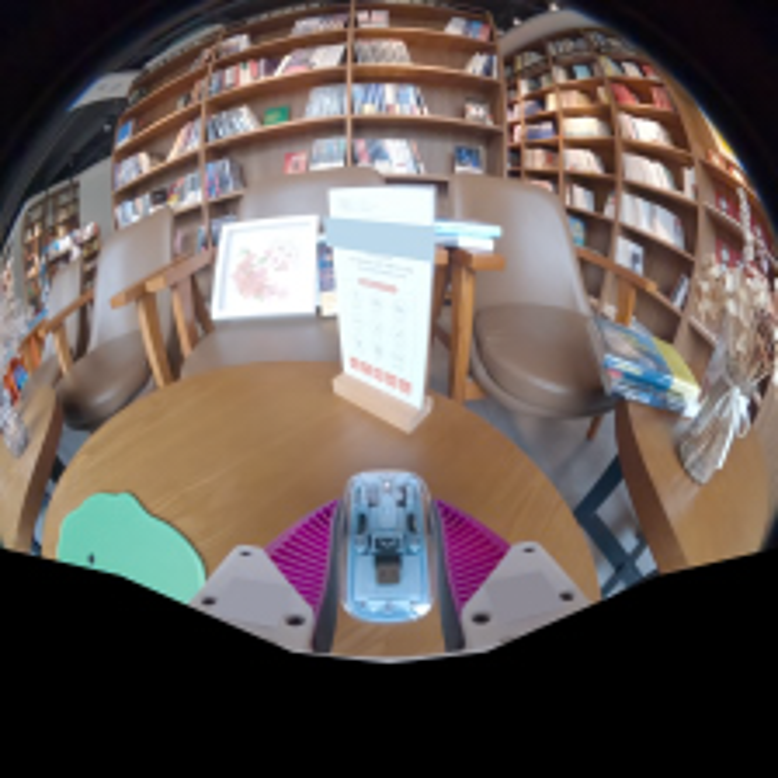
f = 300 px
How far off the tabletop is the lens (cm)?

21.9 centimeters

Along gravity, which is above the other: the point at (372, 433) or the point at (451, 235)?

the point at (451, 235)

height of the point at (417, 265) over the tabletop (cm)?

15.8 centimeters

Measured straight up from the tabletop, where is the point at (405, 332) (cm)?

9.6 centimeters

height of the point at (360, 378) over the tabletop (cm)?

2.3 centimeters

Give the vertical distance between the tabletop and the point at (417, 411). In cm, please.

1.6 centimeters

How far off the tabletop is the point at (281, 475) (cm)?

0.0 centimeters

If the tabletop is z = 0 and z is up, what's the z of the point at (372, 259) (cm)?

15.6 centimeters

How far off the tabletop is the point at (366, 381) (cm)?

2.2 centimeters

